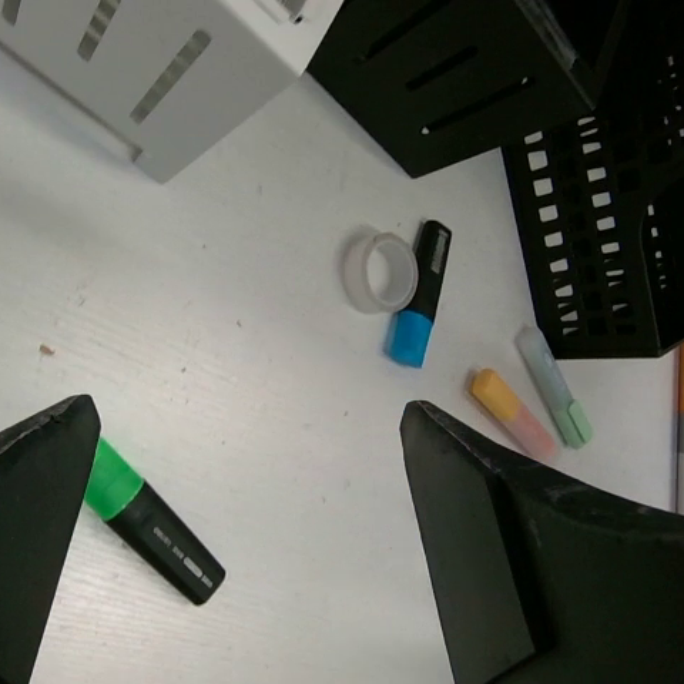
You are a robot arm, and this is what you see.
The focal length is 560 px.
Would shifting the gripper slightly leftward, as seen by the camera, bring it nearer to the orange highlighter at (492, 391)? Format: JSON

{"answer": "no"}

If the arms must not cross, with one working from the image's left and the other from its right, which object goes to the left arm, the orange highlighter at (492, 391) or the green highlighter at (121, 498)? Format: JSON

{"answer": "the green highlighter"}

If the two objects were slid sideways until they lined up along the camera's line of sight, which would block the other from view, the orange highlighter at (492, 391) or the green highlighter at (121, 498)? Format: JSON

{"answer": "the green highlighter"}

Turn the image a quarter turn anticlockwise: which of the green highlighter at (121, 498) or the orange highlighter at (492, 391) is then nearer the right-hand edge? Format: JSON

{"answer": "the green highlighter"}

